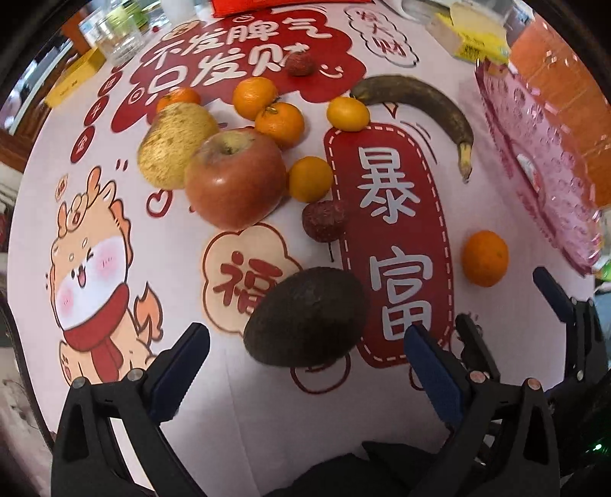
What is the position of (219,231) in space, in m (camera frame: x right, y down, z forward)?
(-0.065, -0.021, 0.172)

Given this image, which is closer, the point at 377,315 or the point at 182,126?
the point at 182,126

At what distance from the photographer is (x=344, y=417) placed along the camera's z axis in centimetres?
15.6

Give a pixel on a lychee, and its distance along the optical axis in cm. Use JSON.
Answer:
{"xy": [301, 64], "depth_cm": 17.5}

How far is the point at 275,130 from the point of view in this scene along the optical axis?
0.155 meters

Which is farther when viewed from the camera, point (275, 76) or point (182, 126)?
point (275, 76)

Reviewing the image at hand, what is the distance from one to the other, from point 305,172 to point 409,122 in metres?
0.135

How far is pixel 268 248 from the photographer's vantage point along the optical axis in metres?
0.171

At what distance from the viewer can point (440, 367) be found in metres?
0.072

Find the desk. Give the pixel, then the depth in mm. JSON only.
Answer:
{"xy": [267, 421], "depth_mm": 155}

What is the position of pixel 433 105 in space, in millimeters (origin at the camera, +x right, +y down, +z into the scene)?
(128, -152, 169)

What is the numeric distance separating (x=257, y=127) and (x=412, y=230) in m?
0.147

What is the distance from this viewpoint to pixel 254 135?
129 mm

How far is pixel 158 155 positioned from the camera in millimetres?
126

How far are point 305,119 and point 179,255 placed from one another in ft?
0.526

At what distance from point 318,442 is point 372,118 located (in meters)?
0.292

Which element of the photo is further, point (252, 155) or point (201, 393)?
point (201, 393)

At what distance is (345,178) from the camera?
178 millimetres

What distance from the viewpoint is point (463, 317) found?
0.416 feet

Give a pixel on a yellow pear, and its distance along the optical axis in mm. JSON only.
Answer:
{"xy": [172, 147], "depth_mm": 127}
